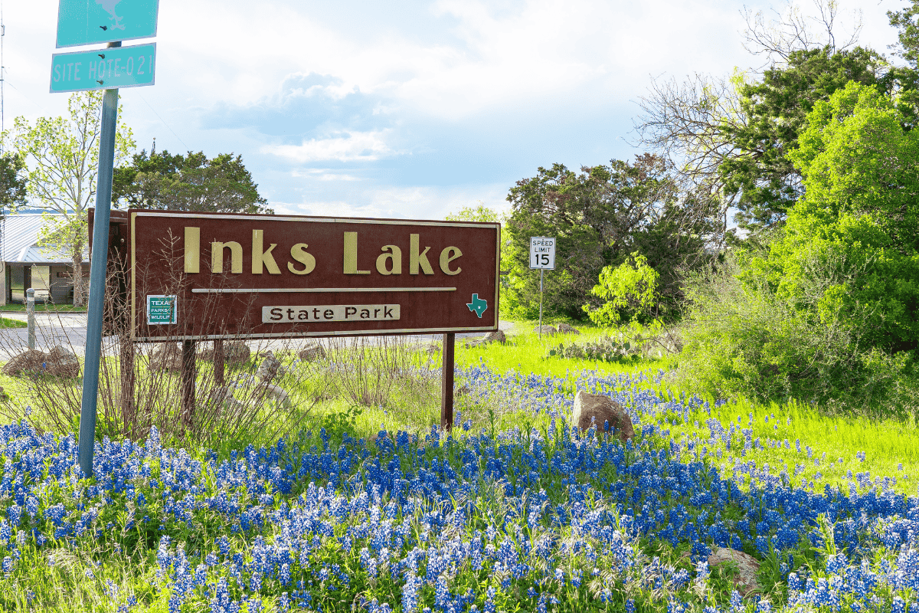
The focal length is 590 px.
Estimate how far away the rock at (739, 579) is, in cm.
344.7
